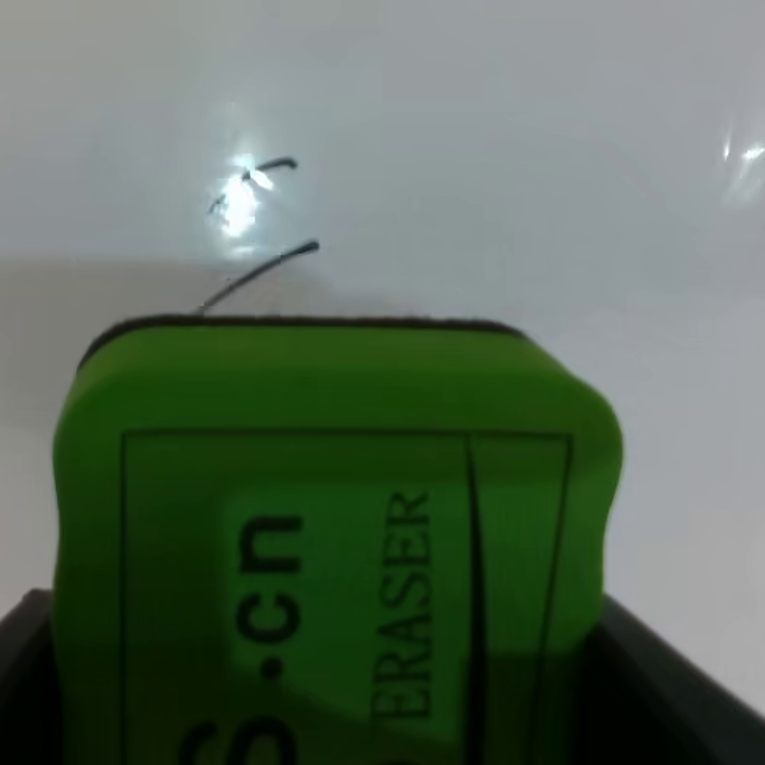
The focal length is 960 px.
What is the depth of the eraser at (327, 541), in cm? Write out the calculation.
True size ≈ 5.5 cm
Opposite edges: (60, 539), (603, 545)
Size in pixels = √((603 − 60)² + (545 − 539)²) = 543 px
Distance from the camera = focal length × true size / size in pixels = 960 × 5.5 / 543 = 9.7 cm
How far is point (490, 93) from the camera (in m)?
0.257
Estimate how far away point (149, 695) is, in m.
0.098
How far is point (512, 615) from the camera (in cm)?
9.9
